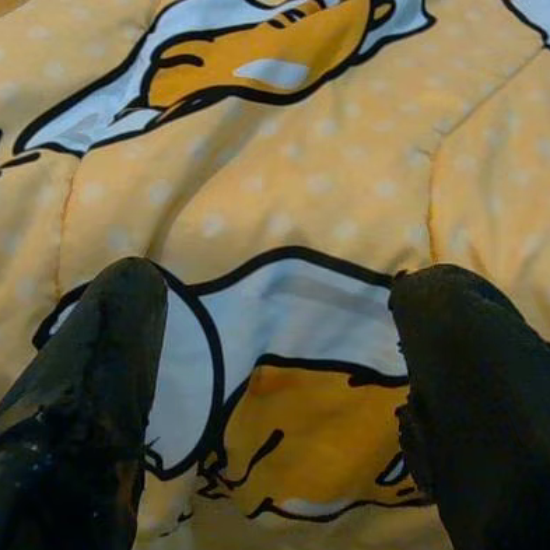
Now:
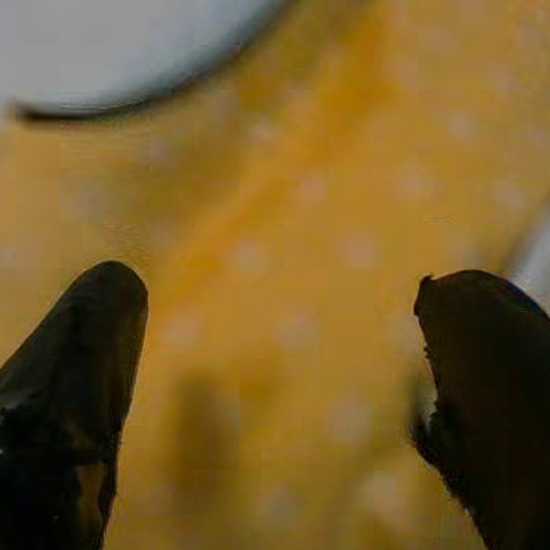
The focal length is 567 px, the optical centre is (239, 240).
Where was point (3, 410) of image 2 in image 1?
on the gripper
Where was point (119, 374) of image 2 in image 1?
on the gripper
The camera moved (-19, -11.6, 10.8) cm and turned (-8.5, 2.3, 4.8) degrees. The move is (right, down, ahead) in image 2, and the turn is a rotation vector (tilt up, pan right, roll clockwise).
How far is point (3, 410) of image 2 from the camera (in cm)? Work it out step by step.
Match in image 1: it moves with the camera, so can't triangulate
Estimated depth ≈ 6.4 cm
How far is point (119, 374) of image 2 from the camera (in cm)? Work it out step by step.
Match in image 1: it moves with the camera, so can't triangulate
Estimated depth ≈ 8.0 cm
